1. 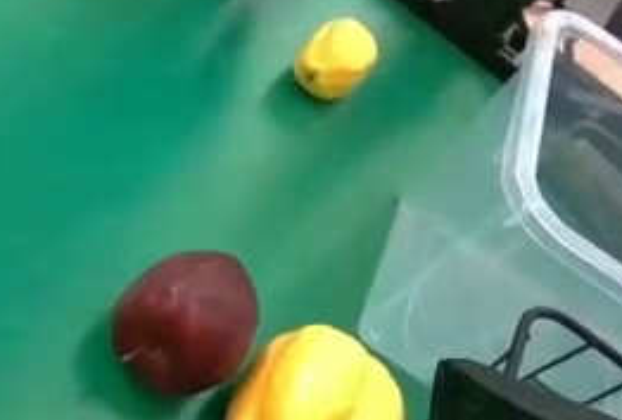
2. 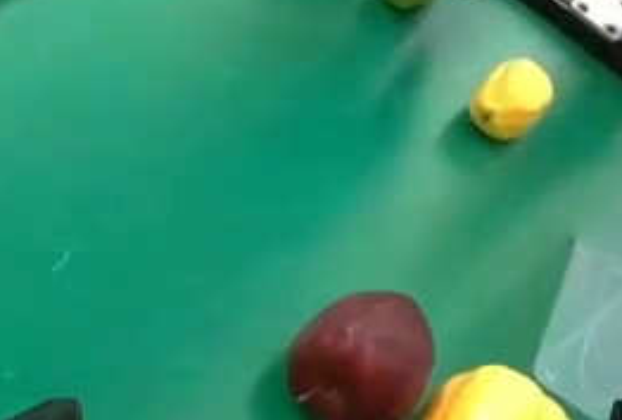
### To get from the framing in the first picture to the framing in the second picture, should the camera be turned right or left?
left

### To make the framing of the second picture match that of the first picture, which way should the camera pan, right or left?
right

